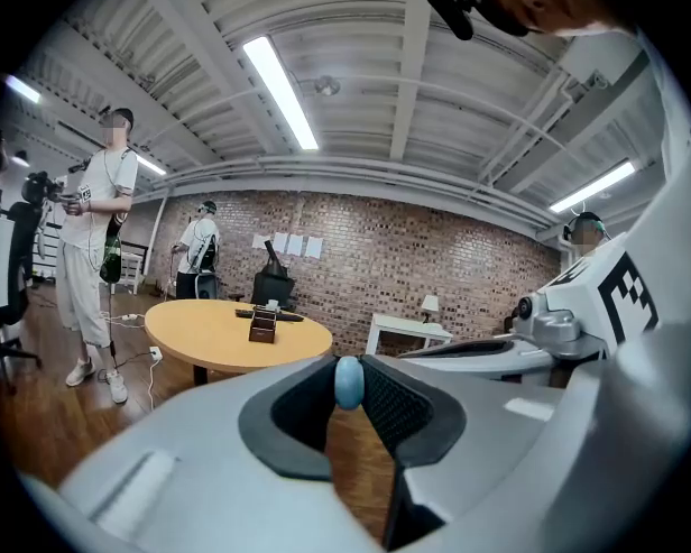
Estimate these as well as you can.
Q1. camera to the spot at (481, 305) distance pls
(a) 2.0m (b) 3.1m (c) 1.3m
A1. a

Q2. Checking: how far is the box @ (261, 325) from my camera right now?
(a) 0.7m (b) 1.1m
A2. a

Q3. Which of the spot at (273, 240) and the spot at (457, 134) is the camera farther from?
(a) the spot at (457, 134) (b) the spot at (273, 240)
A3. b

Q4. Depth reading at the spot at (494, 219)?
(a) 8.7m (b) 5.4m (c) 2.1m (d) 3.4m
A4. c

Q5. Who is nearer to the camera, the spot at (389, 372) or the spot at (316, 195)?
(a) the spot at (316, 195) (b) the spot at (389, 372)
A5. b

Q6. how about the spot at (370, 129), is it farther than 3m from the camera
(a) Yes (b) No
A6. b

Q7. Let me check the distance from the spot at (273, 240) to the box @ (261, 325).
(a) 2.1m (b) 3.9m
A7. a

